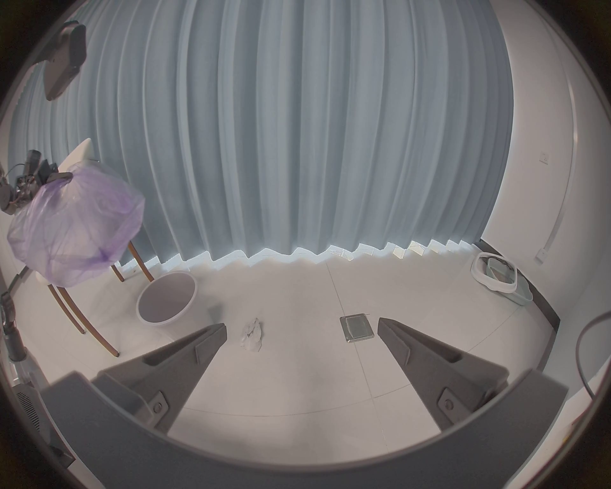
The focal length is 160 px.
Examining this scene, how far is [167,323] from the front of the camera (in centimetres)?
33.5

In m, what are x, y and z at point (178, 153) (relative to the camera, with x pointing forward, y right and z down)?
(0.594, -0.595, -0.432)

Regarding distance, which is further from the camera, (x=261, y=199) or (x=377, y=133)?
(x=261, y=199)

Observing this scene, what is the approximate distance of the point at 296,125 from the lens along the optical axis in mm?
590

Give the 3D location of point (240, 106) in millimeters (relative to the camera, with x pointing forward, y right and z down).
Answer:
(505, -255, -547)

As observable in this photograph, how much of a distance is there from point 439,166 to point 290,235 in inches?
35.31

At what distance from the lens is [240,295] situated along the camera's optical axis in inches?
28.26

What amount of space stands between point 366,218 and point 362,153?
342 millimetres

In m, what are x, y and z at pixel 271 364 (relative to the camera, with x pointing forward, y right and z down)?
(0.477, -0.111, 0.401)

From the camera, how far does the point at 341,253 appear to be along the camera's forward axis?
3.340ft

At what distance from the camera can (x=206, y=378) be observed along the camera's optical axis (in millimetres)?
404

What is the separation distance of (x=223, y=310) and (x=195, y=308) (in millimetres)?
242

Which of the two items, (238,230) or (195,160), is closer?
(195,160)

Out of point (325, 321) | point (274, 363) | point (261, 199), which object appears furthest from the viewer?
point (261, 199)

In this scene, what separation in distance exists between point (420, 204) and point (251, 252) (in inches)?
38.99

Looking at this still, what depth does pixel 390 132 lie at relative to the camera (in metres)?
0.60

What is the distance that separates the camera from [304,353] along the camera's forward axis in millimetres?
516

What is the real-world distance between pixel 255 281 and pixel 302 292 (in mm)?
240

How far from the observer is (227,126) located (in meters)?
0.55

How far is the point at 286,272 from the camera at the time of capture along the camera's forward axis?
860 millimetres

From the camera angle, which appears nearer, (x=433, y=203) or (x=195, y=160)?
(x=195, y=160)

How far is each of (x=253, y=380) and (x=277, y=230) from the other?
681mm

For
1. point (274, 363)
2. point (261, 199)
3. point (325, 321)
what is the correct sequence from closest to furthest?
1. point (274, 363)
2. point (325, 321)
3. point (261, 199)
